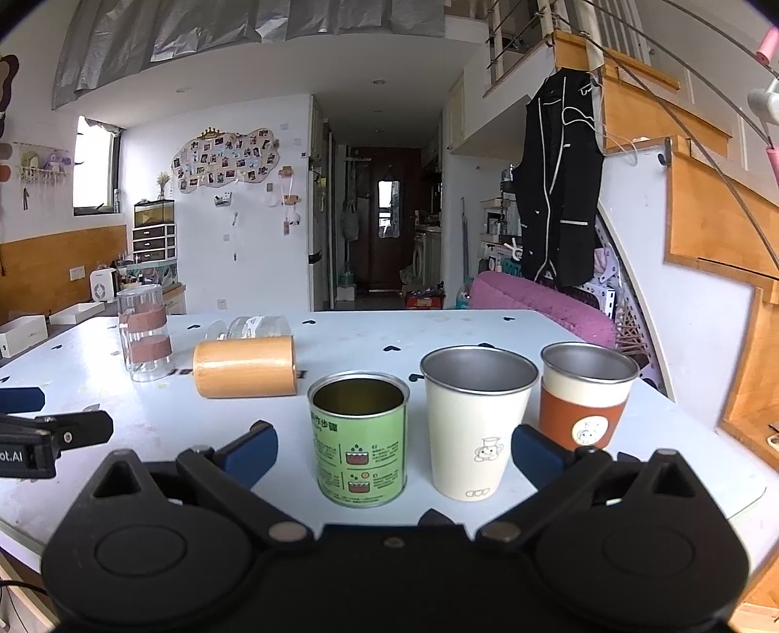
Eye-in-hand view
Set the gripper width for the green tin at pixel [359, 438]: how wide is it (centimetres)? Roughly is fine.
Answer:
~7 centimetres
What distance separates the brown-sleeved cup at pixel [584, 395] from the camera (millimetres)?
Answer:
~228 millimetres
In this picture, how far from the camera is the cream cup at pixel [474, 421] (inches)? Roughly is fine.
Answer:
~9 inches
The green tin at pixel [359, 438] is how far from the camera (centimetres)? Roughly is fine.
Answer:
~23 centimetres
